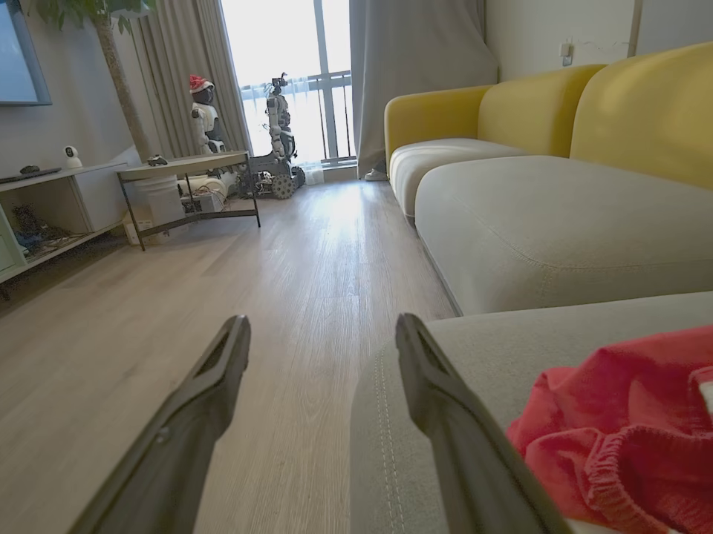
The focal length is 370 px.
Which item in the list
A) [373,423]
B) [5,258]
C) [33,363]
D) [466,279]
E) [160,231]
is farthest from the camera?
[160,231]

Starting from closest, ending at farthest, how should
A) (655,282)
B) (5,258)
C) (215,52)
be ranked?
(655,282) < (5,258) < (215,52)

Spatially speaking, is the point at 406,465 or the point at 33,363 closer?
the point at 406,465

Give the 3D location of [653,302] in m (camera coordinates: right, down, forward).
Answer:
(0.316, 0.039, 0.421)

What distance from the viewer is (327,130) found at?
12.471 feet

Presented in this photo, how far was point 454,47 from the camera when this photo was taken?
10.394ft

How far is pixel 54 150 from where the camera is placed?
2069 millimetres

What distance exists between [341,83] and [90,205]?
263.9 cm

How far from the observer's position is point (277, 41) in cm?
342.6

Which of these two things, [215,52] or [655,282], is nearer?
[655,282]

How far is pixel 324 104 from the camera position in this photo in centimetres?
370.6

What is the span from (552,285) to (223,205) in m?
2.953

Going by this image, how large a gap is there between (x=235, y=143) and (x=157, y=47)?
3.472 feet

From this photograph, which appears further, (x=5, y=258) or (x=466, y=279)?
(x=5, y=258)

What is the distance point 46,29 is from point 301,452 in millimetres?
2949

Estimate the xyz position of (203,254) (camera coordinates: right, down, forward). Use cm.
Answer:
(-82.5, -6.8, 193.2)

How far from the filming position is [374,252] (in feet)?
5.511

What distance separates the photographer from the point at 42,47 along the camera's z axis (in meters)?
2.041

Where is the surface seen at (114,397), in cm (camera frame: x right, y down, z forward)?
(-61.2, 33.2, 87.8)

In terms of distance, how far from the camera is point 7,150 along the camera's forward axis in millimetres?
1767

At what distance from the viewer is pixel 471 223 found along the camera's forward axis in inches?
35.22

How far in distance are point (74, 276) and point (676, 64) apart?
8.291 ft

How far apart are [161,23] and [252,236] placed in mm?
2467
